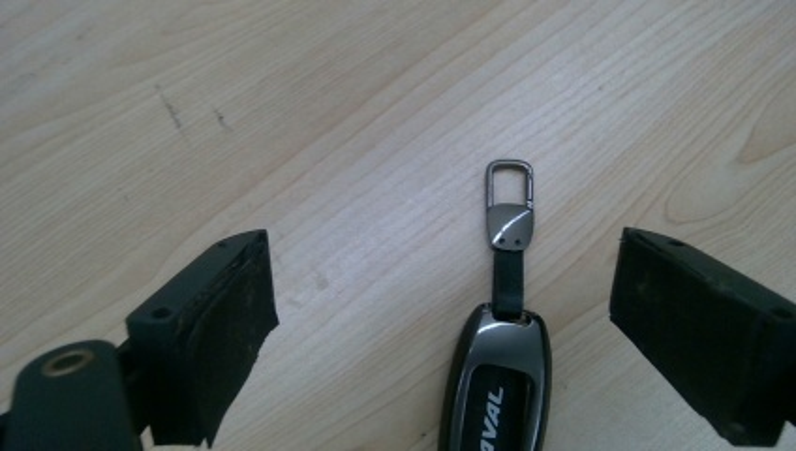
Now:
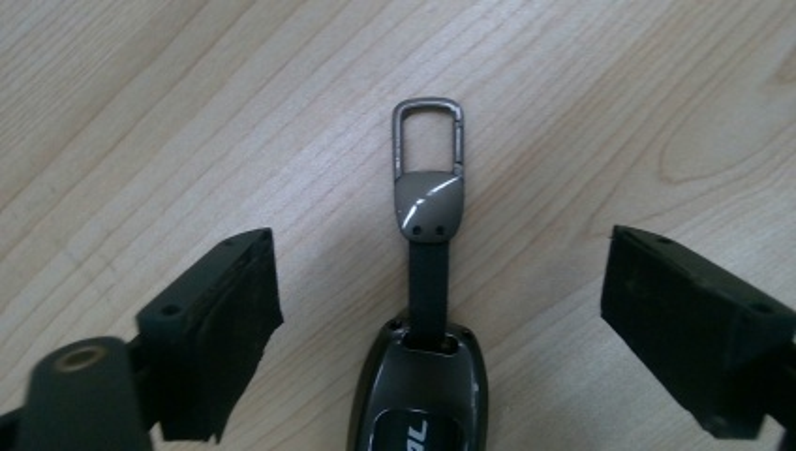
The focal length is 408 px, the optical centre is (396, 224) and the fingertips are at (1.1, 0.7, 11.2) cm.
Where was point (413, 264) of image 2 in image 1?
[497, 267]
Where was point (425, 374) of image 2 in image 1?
[507, 339]
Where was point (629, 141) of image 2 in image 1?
[643, 195]
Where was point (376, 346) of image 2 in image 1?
[471, 320]
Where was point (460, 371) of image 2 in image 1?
[533, 338]
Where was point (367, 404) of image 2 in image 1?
[463, 362]
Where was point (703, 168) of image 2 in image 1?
[695, 215]
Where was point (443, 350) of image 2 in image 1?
[521, 322]
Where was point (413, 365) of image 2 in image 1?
[499, 332]
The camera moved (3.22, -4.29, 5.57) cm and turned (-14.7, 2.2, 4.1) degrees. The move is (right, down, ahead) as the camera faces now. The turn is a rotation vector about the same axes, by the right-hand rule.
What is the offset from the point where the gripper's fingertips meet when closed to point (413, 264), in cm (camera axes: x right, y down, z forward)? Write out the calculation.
Match in image 1: (497, 267)
Lens distortion: small
With the camera's turn undone = (497, 267) rotated by (14.7, -2.2, -4.1) degrees = (480, 155)
Parallax in y = 155 − 264 = -109 px
Pixels from centre = 155 − 224 = -69 px
Depth = (focal length × move down − pixels from centre × move ahead) / parallax = (408 × (-4.29) − (-69) × 5.57) / (-109) = (-1750.32 − (-384.33)) / (-109) = -1365.99 / (-109) = 12.5 cm
Right of the camera = (x − centre x) × depth / focal length = (413 − 396) × 12.5 / 408 = 0.5 cm
Down from the camera = (y − centre y) × depth / focal length = (264 − 224) × 12.5 / 408 = 1.2 cm
Offset = (right, down, depth) − fingertips = (0.5, 1.2, 12.5) − (1.1, 0.7, 11.2) = (-0.6, 0.5, 1.3) cm
Between the fingers? maybe
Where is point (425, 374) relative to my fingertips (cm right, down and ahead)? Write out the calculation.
Match in image 1: (507, 339)
Lens distortion: small
With the camera's turn undone = (507, 339) rotated by (14.7, -2.2, -4.1) degrees = (491, 224)
Parallax in y = 224 − 374 = -150 px
Pixels from centre = 224 − 224 = 0 px
Depth = (focal length × move down − pixels from centre × move ahead) / parallax = (408 × (-4.29) − 0 × 5.57) / (-150) = (-1750.32 − 0) / (-150) = -1750.32 / (-150) = 11.7 cm
Right of the camera = (x − centre x) × depth / focal length = (425 − 396) × 11.7 / 408 = 0.8 cm
Down from the camera = (y − centre y) × depth / focal length = (374 − 224) × 11.7 / 408 = 4.3 cm
Offset = (right, down, depth) − fingertips = (0.8, 4.3, 11.7) − (1.1, 0.7, 11.2) = (-0.3, 3.6, 0.5) cm
Between the fingers? no
